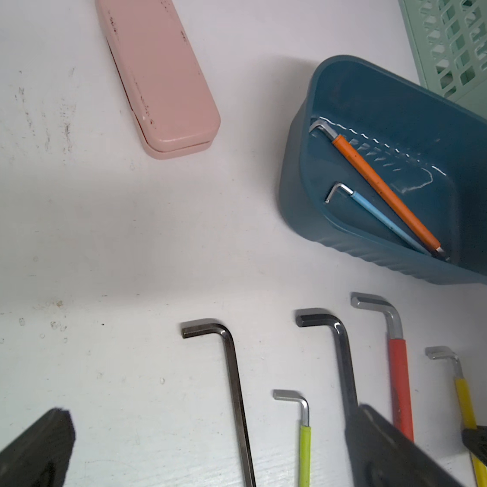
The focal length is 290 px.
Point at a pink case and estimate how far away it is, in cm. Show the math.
Location: (163, 80)
Edges: (122, 84), (195, 58)
Size in pixels = sqrt((195 - 122)^2 + (84 - 58)^2) = 77 px
Real size ≈ 7.1 cm
Distance = focal length * real size / size in pixels = 290 * 7.1 / 77 = 26.7 cm
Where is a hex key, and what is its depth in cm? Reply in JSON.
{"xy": [215, 328], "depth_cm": 24.2}
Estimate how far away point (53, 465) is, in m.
0.085
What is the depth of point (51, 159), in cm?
24.6
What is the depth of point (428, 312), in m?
0.306
